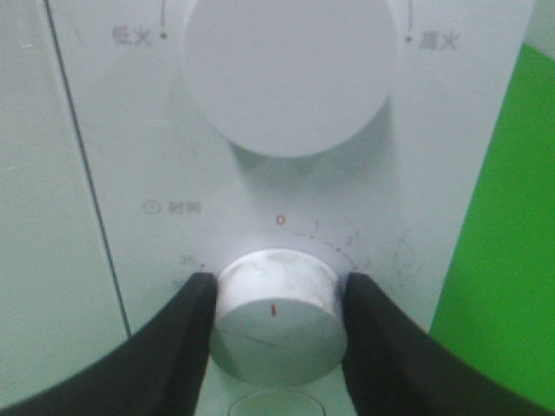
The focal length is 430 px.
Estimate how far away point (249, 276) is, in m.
0.110
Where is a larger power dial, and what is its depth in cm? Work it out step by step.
Pixel: (291, 70)
Edge pixels: (186, 78), (390, 78)
Apparent size = 390 - 186 = 204 px
True size ≈ 3.5 cm
Depth = focal length · true size / apparent size = 430 · 3.5 / 204 = 7.4 cm
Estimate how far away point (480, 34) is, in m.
0.086
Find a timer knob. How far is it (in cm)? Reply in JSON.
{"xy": [275, 325], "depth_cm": 10.7}
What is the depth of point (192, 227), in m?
0.111
